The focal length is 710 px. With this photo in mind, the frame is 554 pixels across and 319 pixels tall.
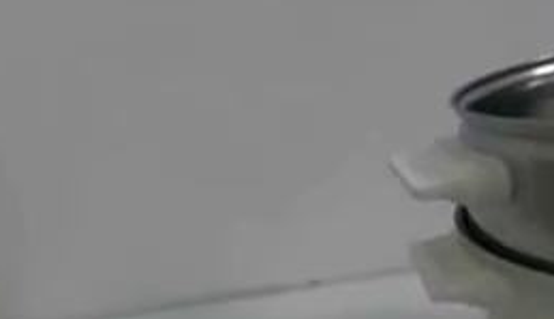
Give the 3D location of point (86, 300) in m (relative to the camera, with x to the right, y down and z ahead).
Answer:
(-0.210, 0.155, 0.747)

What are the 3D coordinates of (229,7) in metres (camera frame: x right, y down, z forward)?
(-0.049, -0.147, 0.709)

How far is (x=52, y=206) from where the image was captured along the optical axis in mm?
727

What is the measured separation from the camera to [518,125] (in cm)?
35.6

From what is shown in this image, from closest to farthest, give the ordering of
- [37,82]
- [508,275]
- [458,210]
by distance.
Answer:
[508,275] → [458,210] → [37,82]

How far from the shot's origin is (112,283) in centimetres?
74.7

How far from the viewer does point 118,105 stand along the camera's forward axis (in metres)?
0.716

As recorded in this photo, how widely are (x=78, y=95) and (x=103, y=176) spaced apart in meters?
0.088

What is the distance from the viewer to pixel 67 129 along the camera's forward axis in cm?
71.5

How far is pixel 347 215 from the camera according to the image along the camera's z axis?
0.756m

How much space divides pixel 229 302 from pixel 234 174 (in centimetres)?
13.8

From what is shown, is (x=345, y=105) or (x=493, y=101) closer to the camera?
(x=493, y=101)

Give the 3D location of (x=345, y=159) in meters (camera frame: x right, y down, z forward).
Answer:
(0.065, 0.002, 0.745)

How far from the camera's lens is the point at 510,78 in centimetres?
51.0

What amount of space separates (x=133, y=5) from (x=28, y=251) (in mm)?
283

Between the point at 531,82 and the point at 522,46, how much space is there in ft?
0.775

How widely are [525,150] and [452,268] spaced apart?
86mm

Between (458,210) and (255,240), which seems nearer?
(458,210)

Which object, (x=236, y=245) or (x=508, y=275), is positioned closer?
(x=508, y=275)

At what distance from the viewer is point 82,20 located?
2.291ft

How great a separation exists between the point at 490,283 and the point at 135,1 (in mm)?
454

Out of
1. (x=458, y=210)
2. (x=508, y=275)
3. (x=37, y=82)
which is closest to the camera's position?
(x=508, y=275)

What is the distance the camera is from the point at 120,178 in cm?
72.8
